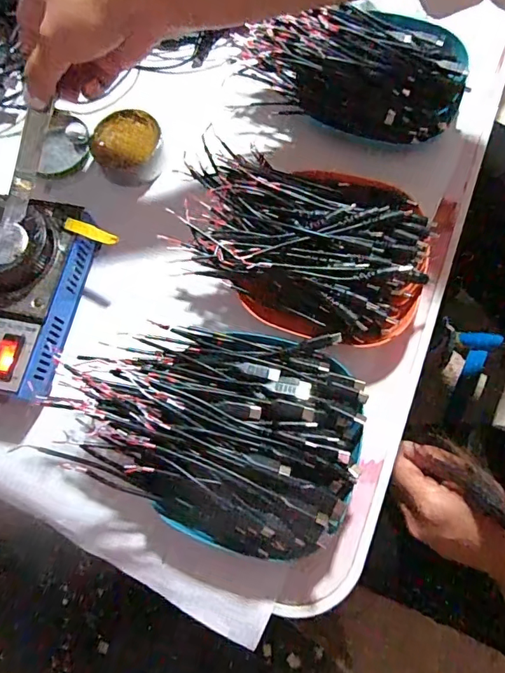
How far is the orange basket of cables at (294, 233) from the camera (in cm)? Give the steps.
Edge pixels: (188, 222), (427, 280)
True span ≈ 19.1 cm
Span in pixels = √((427 - 188)² + (280 - 222)²) = 246 px
Focal length ≈ 480 px
Distance = focal length · true span / span in pixels = 480 · 19.1 / 246 = 37.3 cm
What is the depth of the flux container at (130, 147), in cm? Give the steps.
Edge pixels: (127, 108), (128, 186)
True span ≈ 7.0 cm
Span in pixels = √((128 - 127)² + (186 - 108)²) = 78 px
Distance = focal length · true span / span in pixels = 480 · 7.0 / 78 = 43.1 cm
